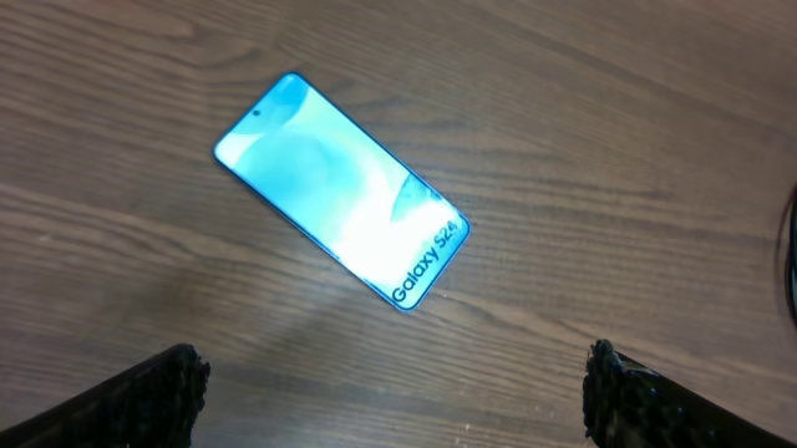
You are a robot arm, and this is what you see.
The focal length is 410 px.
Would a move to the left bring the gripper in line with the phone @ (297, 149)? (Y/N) Y.
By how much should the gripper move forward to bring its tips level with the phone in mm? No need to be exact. 171 mm.
